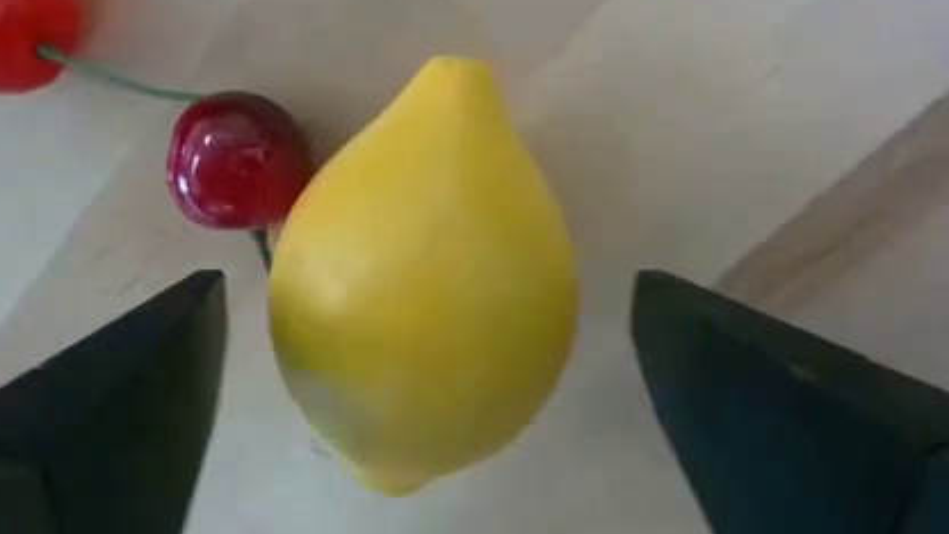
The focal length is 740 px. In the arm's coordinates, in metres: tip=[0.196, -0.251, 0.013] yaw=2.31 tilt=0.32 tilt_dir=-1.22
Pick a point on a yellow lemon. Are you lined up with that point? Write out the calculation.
Yellow lemon: at (423, 274)
Going straight down, the gripper lands at: (453, 306)
Offset right in the picture ≈ 0.000 m
Offset up in the picture ≈ 0.013 m
Picture right, in the arm's axes = (cos(yaw), sin(yaw)) = (cos(2.31), sin(2.31)) = (-0.674, 0.739)
Picture up, in the arm's axes = (-sin(yaw), cos(yaw)) = (-0.739, -0.674)
Move = offset right × picture right + offset up × picture up = 0.000 × (-0.674, 0.739) + 0.013 × (-0.739, -0.674) = (-0.010, -0.009) m
Target = tip + move = (0.196, -0.251) + (-0.010, -0.009) = (0.186, -0.260) m
Length of the move = √((-0.010)² + (-0.009)²) = 0.013 m
Lined up (within 0.02 m)? 0.013 < 0.02, so yes
